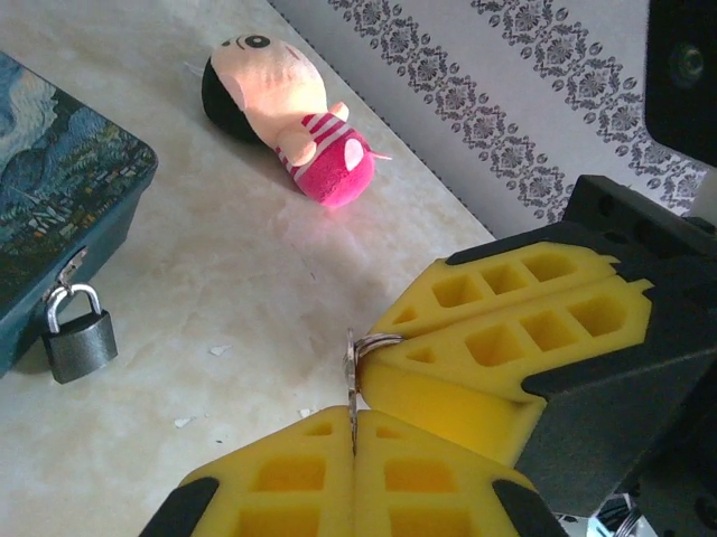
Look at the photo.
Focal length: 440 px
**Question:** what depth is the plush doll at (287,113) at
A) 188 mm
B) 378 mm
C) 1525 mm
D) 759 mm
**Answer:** B

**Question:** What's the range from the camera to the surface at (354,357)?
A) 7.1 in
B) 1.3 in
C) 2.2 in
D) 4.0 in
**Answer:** D

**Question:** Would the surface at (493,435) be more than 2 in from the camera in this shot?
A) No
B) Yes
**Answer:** B

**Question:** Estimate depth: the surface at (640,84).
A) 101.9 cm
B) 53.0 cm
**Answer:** B

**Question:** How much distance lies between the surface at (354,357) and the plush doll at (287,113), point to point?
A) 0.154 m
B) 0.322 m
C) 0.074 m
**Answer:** B

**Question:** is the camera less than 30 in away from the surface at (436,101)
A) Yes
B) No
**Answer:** A

